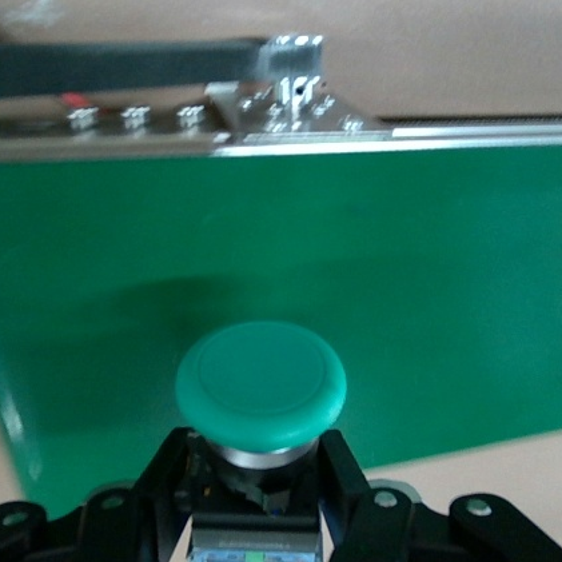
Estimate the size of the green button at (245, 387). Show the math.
Actual span ~ 4.2 cm
Edge pixels: (176, 387), (345, 387)
Apparent span = 345 - 176 = 169 px
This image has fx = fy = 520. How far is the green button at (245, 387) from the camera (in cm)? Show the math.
Distance from the camera = focal length * actual span / apparent span = 520 * 4.2 / 169 = 12.9 cm
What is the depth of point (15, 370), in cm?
16.5
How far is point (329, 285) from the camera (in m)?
0.178
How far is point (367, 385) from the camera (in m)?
0.204
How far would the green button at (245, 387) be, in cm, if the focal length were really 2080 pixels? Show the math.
Distance from the camera = focal length * actual span / apparent span = 2080 * 4.2 / 169 = 51.7 cm
